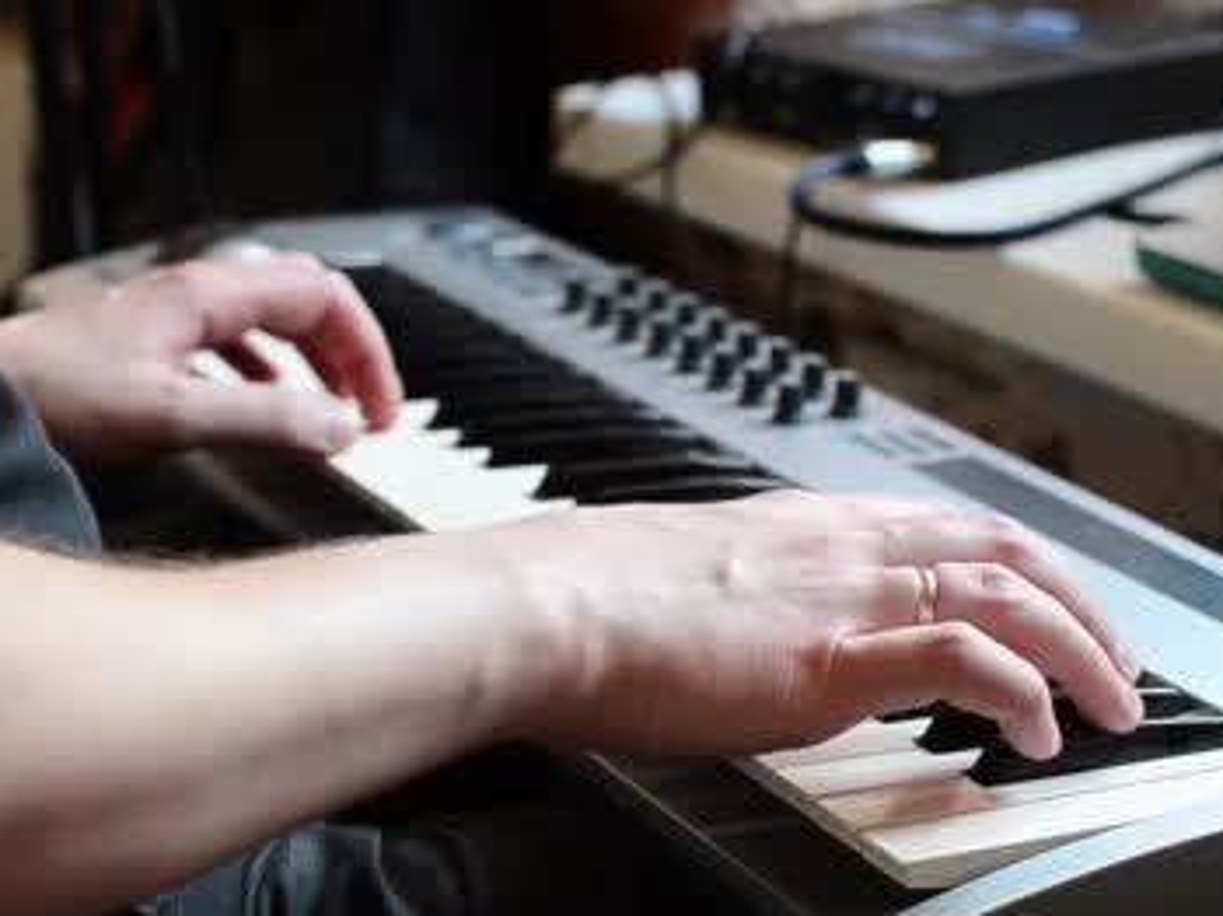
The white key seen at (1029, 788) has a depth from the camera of 119.9cm.
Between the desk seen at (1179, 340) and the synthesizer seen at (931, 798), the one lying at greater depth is the desk.
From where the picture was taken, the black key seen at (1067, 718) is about 122.3cm away.
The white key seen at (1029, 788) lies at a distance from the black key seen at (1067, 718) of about 3.6cm.
